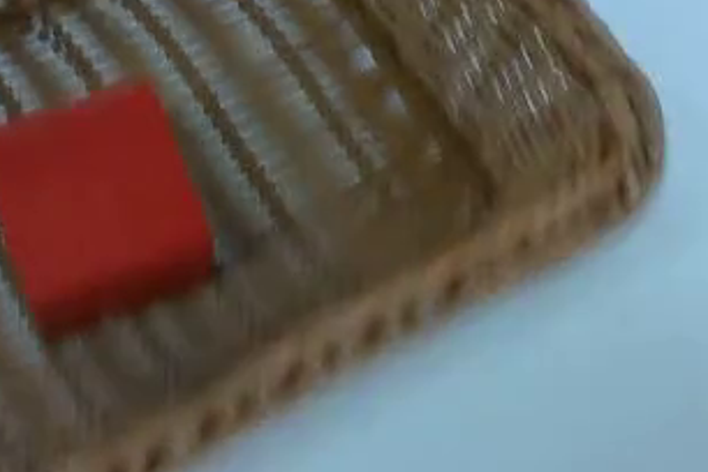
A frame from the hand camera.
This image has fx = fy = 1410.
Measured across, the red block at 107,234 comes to 7.5cm.
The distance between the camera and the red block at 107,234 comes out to 53.8cm.
